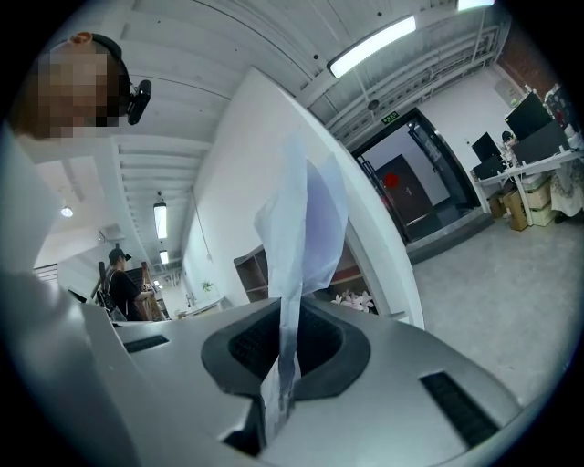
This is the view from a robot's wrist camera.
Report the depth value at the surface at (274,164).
81.7 cm.
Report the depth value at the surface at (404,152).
253.5 cm.
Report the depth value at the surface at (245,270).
105.9 cm.
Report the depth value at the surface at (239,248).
122.1 cm.
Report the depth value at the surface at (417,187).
258.2 cm.
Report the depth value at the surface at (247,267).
108.5 cm.
